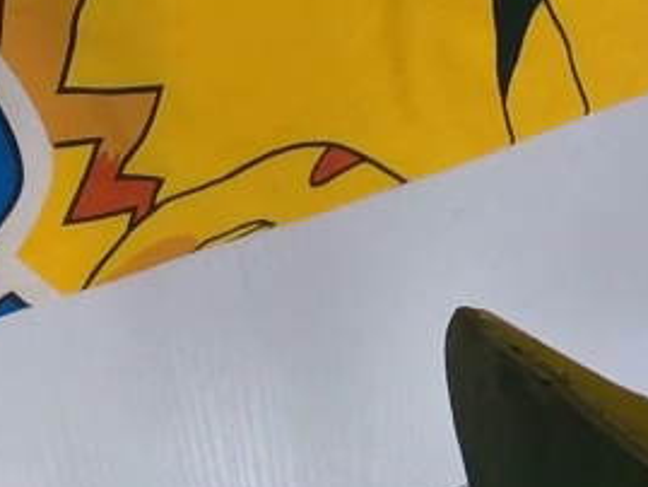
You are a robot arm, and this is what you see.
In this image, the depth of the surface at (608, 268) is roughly 39.1 cm.
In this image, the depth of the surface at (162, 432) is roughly 30.6 cm.
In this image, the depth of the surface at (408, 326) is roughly 34.5 cm.
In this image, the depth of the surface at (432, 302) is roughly 34.7 cm.
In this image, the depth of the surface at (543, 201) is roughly 35.5 cm.
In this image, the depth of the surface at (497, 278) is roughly 36.0 cm.
